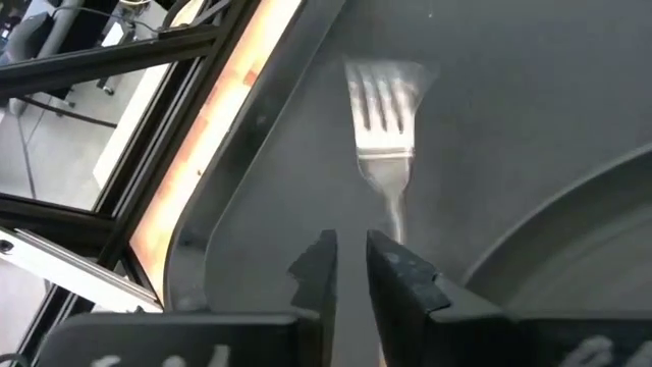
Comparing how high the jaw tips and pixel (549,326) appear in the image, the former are higher.
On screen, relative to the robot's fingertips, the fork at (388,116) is higher.
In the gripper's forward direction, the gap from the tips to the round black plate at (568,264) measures 0.8 cm.
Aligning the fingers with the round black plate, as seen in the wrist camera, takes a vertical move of 1.4 cm down.
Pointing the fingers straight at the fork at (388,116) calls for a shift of 2.3 cm right and 2.9 cm up.
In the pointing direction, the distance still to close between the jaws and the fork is 7.9 cm.
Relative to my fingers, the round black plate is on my right.
